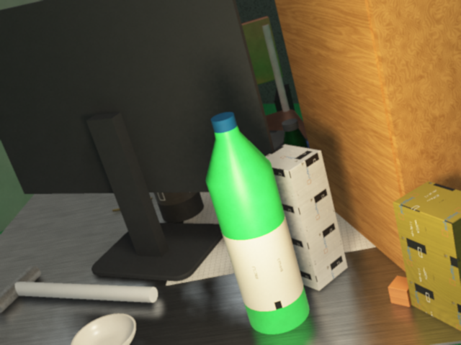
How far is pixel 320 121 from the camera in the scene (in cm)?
106.5

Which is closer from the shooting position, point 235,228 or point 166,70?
point 235,228

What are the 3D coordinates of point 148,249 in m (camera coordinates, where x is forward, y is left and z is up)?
(1.164, 0.147, -0.137)

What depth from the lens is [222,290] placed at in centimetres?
103.3

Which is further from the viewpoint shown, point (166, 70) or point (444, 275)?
point (166, 70)

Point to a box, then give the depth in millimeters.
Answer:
(309,213), 921 millimeters

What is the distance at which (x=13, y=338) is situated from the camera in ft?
3.502

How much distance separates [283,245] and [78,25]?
47.9 centimetres

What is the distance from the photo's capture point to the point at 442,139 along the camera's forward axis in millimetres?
850

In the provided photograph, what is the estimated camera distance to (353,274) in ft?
3.210

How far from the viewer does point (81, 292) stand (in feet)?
3.618

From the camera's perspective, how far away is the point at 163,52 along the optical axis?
0.976m

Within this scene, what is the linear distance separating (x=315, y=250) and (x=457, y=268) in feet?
0.752

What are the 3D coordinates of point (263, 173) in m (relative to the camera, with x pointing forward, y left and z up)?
(0.818, -0.041, -0.001)

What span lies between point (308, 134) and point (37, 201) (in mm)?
770

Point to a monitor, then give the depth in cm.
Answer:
(127, 112), 106.6 cm

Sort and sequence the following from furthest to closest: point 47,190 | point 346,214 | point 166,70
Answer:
1. point 47,190
2. point 346,214
3. point 166,70

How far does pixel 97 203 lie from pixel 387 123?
83.6 centimetres

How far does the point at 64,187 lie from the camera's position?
1227 millimetres
